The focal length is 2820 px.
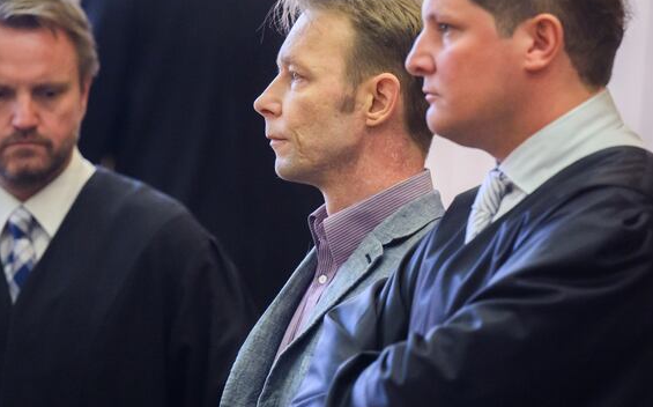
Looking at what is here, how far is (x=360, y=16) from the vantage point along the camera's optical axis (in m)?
3.83

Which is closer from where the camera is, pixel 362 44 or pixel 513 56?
pixel 513 56

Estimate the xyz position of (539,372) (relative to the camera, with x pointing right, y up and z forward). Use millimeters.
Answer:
(197, -157, 2617)

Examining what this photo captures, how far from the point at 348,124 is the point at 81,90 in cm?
137

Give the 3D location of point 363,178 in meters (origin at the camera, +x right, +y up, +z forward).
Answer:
(0.05, 0.03, 3.77)

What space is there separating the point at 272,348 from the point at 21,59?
49.7 inches

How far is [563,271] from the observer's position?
8.60 ft

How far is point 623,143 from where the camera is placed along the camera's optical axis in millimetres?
2846

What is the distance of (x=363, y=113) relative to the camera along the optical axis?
3.77m

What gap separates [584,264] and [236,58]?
331cm

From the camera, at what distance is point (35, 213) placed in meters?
4.75

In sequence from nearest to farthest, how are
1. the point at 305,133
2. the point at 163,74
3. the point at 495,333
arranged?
the point at 495,333, the point at 305,133, the point at 163,74

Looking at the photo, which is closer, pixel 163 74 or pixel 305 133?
pixel 305 133

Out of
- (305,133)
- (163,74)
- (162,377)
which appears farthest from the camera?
(163,74)

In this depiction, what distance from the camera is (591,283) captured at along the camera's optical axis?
2615 mm

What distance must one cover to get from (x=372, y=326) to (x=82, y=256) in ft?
5.41

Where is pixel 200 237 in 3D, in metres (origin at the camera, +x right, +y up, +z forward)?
(-0.21, -0.06, 4.74)

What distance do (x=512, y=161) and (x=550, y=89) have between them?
0.09m

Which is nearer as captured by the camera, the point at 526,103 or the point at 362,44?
the point at 526,103

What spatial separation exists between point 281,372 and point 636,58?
5.03 m

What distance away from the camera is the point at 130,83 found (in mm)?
6023

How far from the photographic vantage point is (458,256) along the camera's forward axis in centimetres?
292

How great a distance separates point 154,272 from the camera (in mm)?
4649
